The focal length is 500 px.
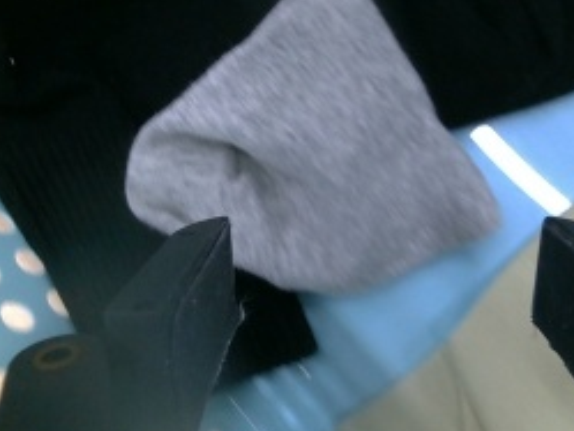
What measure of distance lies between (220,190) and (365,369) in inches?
3.05

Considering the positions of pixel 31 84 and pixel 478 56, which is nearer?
pixel 478 56

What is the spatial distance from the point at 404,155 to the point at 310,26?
0.134ft

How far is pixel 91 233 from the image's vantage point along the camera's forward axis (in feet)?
0.501

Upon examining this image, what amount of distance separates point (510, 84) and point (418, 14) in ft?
0.108

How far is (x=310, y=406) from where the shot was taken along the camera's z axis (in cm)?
16.8

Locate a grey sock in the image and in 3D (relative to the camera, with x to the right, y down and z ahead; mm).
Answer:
[312, 183], at (7, -8, 132)

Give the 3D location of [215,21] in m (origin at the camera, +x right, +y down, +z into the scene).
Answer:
(-0.022, -0.061, 0.161)

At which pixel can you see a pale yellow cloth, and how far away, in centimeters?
(499, 404), 14.4 centimeters

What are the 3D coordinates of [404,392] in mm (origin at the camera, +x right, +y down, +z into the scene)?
(38, 57, 157)

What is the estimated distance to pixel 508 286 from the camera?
14.7 centimetres

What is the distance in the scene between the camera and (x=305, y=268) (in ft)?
0.458

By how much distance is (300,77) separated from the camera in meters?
0.125

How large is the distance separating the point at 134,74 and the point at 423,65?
0.091m

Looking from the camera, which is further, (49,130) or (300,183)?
(49,130)

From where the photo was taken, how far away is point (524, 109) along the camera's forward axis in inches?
5.81

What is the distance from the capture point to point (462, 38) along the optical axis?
136mm

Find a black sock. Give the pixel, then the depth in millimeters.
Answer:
(84, 118), 163 millimeters

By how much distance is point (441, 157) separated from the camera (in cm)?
13.5
